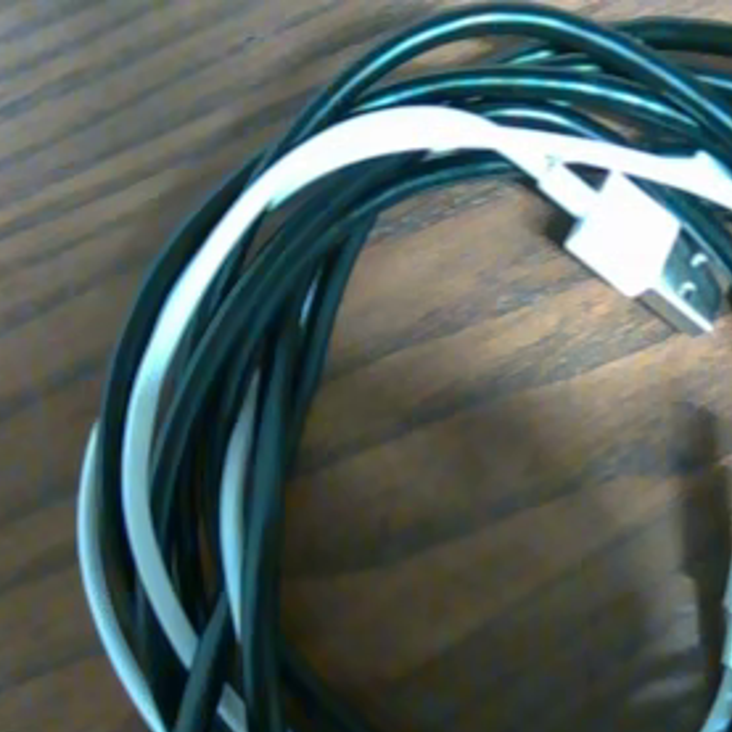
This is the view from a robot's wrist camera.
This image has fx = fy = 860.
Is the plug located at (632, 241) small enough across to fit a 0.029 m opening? Yep
